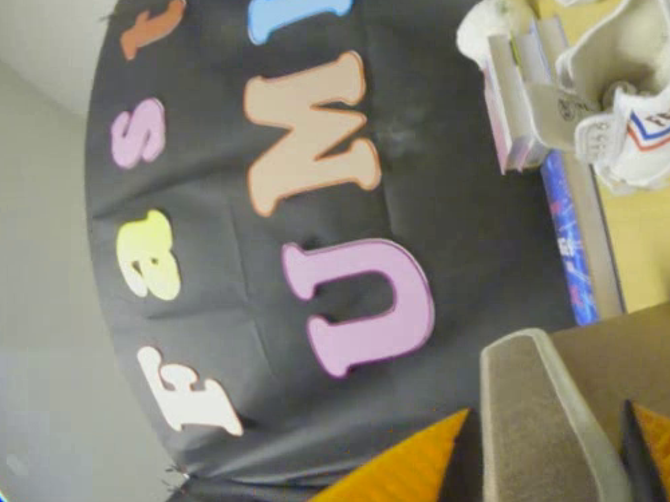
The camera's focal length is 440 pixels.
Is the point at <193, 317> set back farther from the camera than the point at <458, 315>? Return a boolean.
true
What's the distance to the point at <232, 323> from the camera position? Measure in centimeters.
Roughly 109cm.
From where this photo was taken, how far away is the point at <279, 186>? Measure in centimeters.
I'd estimate 103cm.
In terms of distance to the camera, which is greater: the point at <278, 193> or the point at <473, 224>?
It would be the point at <278, 193>.
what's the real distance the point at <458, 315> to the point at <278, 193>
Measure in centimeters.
approx 52cm
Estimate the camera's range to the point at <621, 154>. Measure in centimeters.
Maybe 21cm.
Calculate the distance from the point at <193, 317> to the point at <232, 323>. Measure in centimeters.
I get 13cm.
